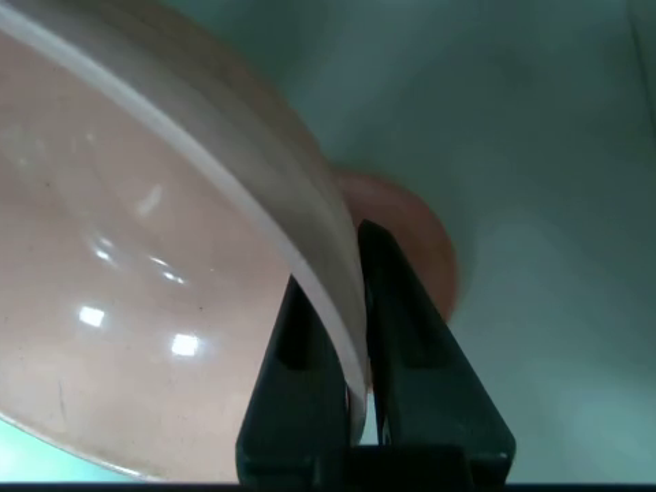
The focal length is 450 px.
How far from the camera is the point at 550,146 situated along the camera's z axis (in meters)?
0.309

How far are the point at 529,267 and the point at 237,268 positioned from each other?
18.2 cm

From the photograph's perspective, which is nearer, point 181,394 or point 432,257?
point 181,394

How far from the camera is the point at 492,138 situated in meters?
0.320

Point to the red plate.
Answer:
(409,239)

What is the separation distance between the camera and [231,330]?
0.161m

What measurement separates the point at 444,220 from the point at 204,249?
17.5cm

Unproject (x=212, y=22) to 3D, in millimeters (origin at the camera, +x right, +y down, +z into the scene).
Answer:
(-121, -232, 452)

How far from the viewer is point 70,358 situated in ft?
0.551

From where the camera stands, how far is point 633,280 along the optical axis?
24.7 centimetres

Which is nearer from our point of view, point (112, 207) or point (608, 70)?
point (112, 207)

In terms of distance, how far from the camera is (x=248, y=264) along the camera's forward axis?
6.00 inches

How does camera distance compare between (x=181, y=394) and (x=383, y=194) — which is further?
(x=383, y=194)

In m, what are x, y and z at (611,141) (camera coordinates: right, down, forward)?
(0.193, -0.071, 0.304)

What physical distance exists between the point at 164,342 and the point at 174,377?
0.047 feet

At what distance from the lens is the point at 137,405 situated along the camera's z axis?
16.5 cm

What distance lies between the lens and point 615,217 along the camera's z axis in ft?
0.888

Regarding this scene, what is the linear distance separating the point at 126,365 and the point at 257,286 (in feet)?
0.215
